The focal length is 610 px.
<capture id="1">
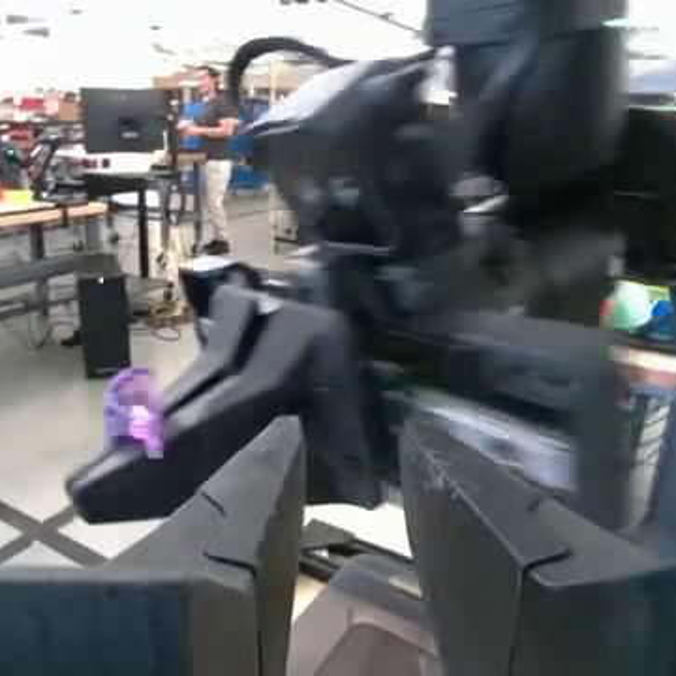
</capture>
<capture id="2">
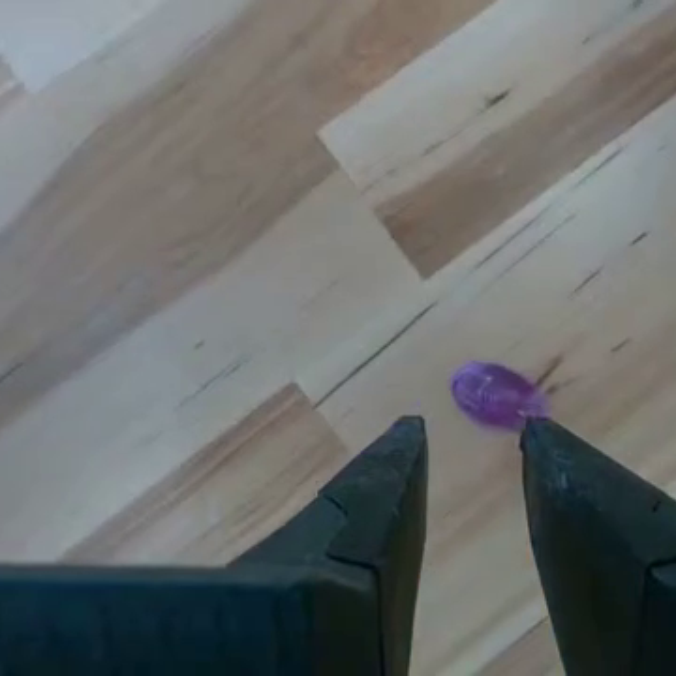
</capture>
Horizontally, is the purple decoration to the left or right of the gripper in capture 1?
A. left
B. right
A. left

